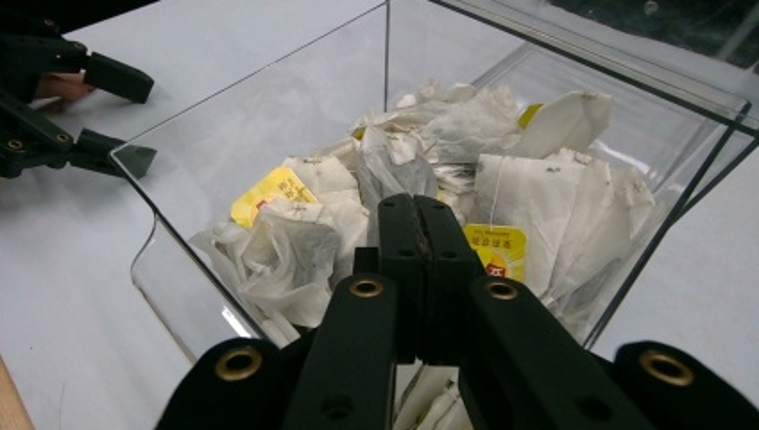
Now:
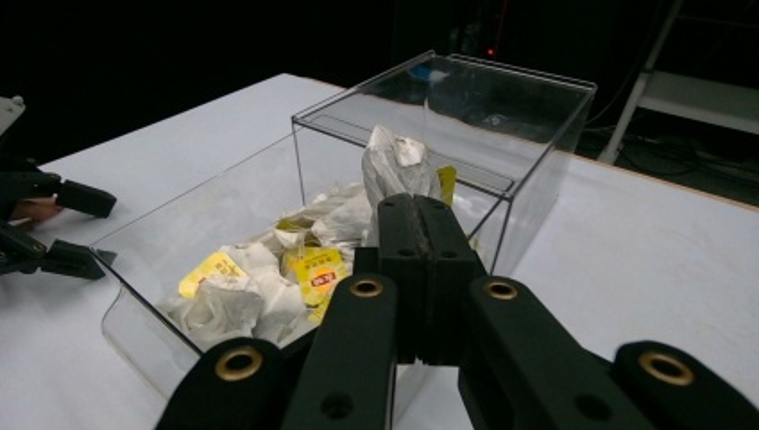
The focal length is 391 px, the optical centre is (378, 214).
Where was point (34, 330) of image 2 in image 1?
[72, 233]
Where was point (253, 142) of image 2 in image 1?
[312, 20]
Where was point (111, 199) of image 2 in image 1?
[148, 81]
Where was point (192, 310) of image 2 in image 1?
[250, 245]
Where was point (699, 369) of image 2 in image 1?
on the gripper
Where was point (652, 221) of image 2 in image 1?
out of view
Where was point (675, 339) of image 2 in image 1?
out of view
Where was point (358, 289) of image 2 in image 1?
on the gripper
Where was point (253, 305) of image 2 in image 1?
[327, 243]
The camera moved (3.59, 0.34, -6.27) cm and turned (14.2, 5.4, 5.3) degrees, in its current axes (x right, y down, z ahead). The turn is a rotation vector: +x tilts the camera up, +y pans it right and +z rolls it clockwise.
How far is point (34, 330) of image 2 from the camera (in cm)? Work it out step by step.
Match in image 1: (72, 233)
Lens distortion: small
Corrected for the turn = (72, 233) rotated by (-14.2, -5.4, -5.3) degrees = (-4, 375)
Disparity in y = 375 - 330 = 45 px
Pixels from centre = 375 - 214 = 161 px
Depth = (focal length · move down - pixels from centre · move ahead) / disparity = (391 · 0.34 - 161 · (-6.27)) / 45 = (132.94 - (-1009.47)) / 45 = 1142.41 / 45 = 25.4 cm
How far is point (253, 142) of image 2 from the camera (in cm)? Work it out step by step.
Match in image 1: (312, 20)
Lens distortion: small
Corrected for the turn = (312, 20) rotated by (-14.2, -5.4, -5.3) degrees = (268, 135)
Disparity in x = 268 - 253 = 15 px
Pixels from centre = 268 - 378 = -110 px
Depth = (focal length · move right - pixels from centre · move ahead) / disparity = (391 · 3.59 - (-110) · (-6.27)) / 15 = (1403.69 - 689.7) / 15 = 713.99 / 15 = 47.6 cm
